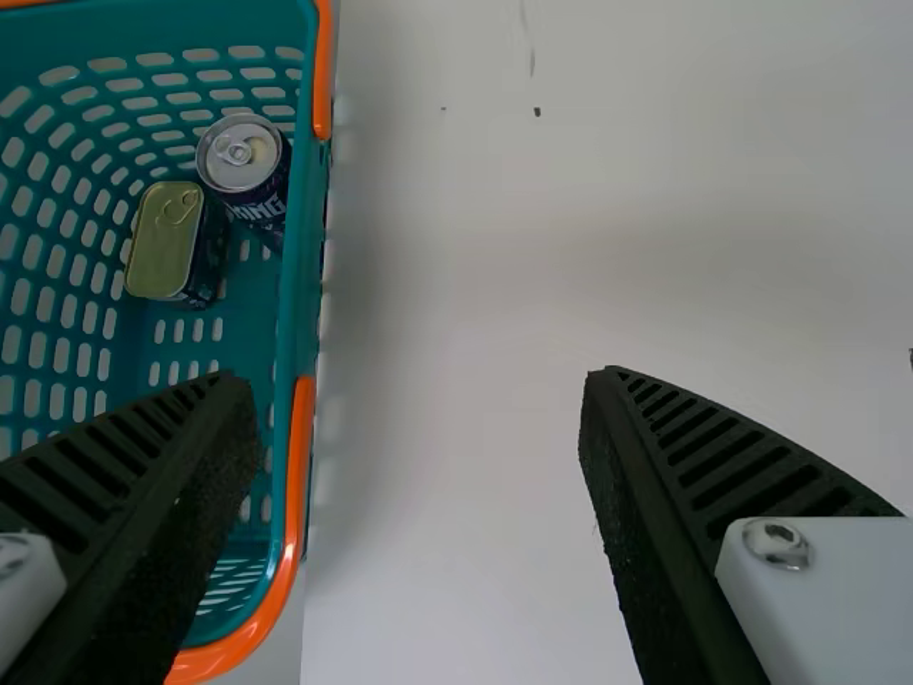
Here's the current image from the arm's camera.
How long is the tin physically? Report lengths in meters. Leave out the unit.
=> 0.102
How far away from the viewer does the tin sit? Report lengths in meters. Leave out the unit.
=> 0.446
